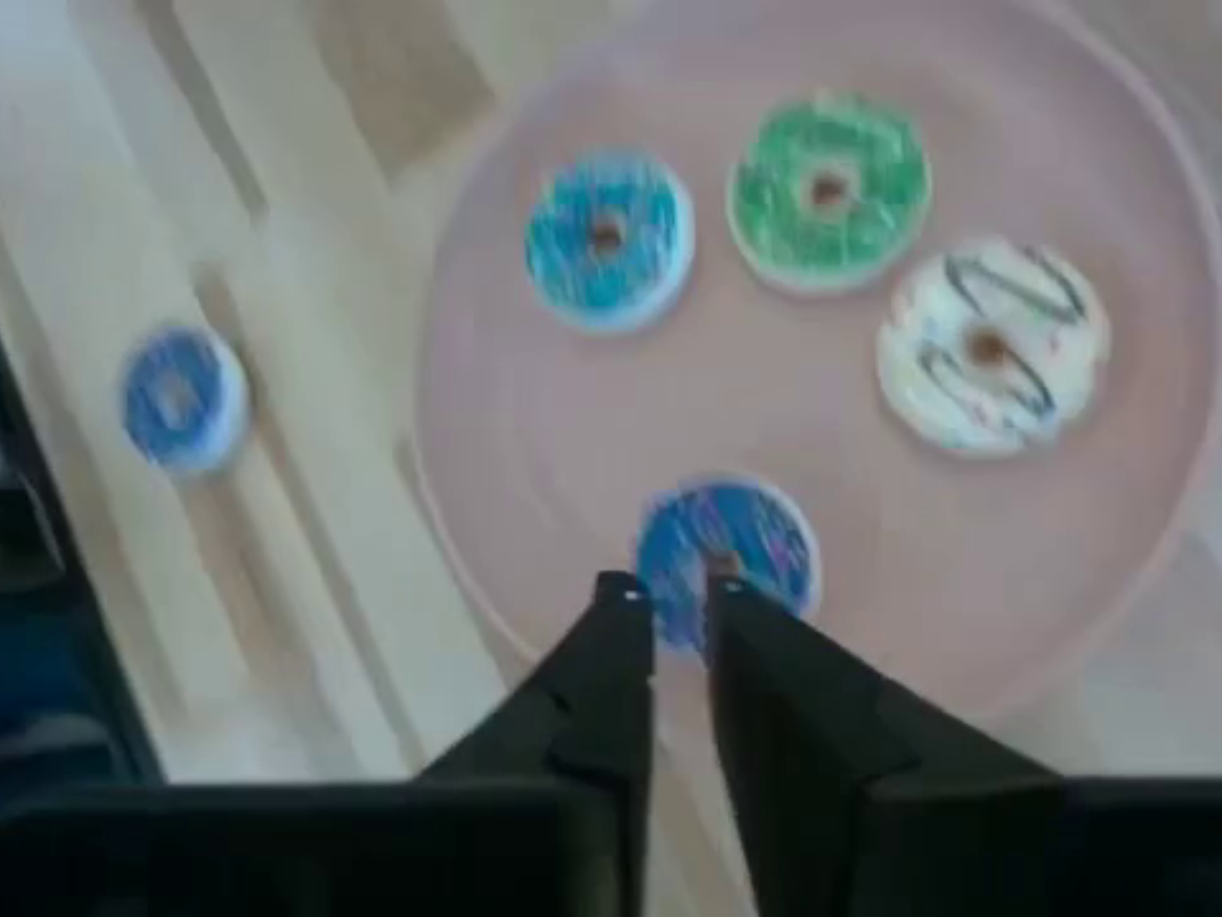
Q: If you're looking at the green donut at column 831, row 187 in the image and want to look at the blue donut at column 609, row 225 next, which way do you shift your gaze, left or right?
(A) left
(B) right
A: (A)
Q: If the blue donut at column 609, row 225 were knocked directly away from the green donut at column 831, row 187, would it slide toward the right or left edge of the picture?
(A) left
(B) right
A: (A)
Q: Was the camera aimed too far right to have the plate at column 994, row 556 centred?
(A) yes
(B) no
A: (B)
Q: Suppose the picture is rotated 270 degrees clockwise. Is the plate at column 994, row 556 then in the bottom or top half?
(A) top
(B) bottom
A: (A)
